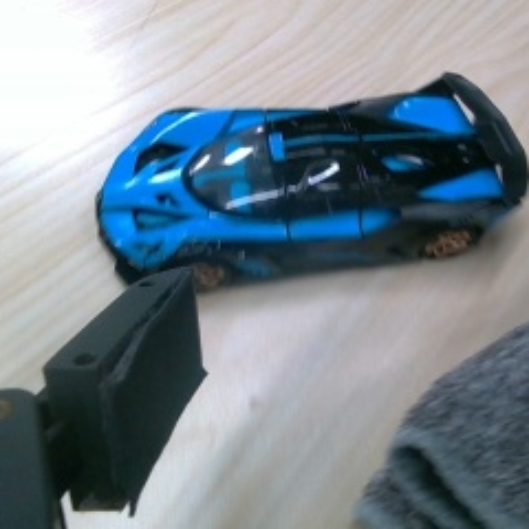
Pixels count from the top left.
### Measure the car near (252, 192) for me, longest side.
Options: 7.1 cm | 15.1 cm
15.1 cm

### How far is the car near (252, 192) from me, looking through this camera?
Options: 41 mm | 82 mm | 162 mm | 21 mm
162 mm

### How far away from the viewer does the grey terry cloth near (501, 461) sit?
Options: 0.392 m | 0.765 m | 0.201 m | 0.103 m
0.103 m

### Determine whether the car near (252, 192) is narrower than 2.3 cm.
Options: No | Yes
No

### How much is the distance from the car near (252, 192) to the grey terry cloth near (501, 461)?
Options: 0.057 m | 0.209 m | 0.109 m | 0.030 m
0.109 m

